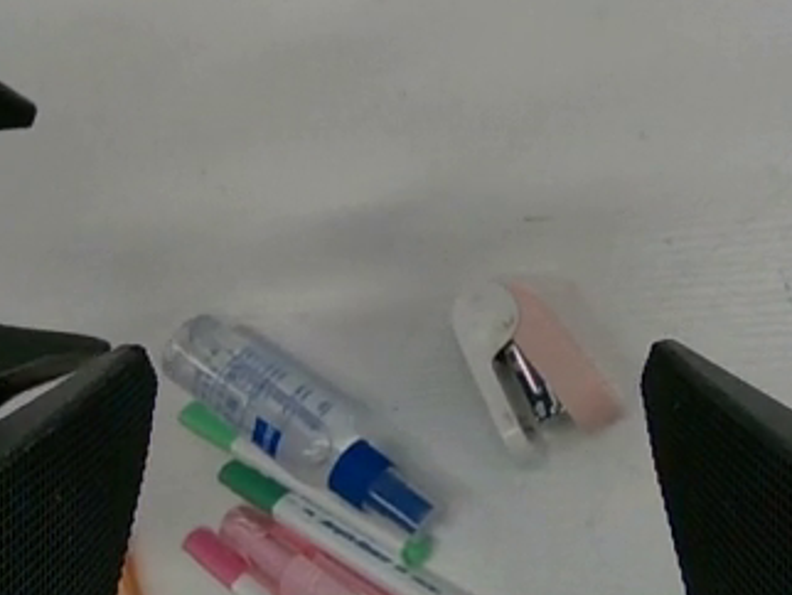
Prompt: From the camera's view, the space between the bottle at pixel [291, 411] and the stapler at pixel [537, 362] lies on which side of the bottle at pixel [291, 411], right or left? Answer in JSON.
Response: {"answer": "right"}

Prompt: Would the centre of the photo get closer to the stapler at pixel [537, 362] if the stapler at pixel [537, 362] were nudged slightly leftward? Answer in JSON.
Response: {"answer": "yes"}

